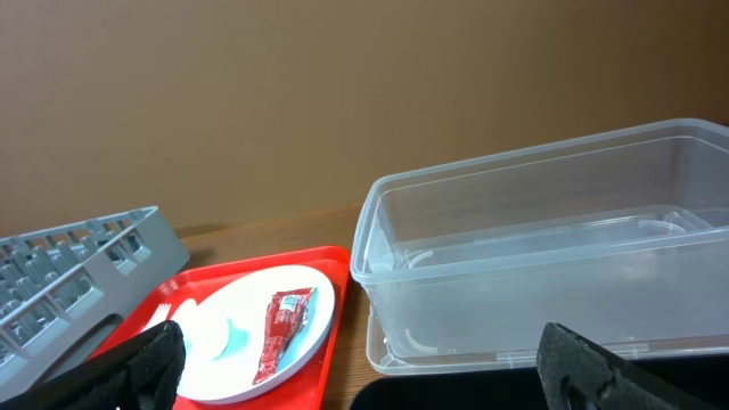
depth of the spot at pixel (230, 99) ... 23.0 in
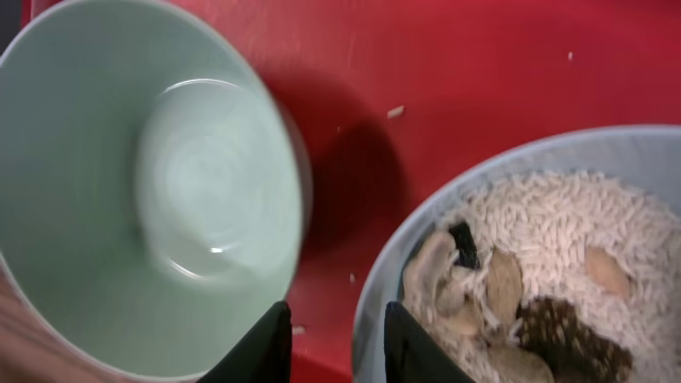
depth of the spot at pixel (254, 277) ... 5.6 in
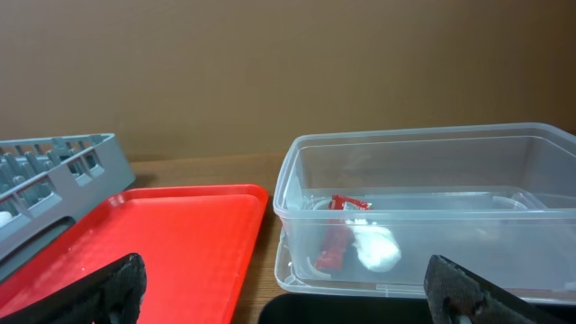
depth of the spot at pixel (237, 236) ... 15.5 in
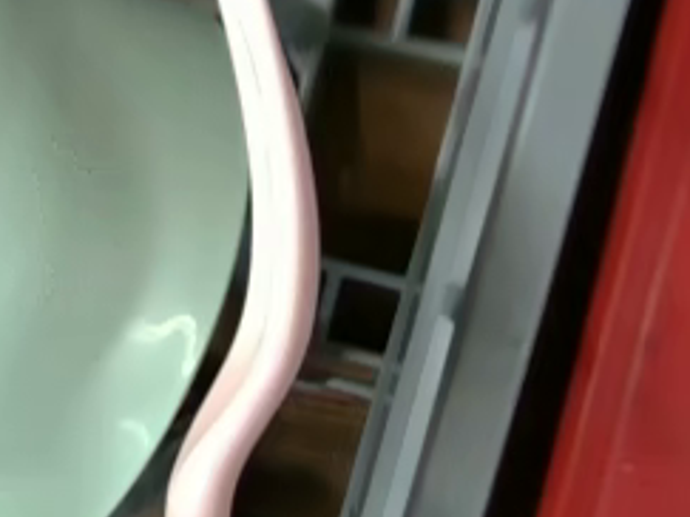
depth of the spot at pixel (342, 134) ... 9.2 in
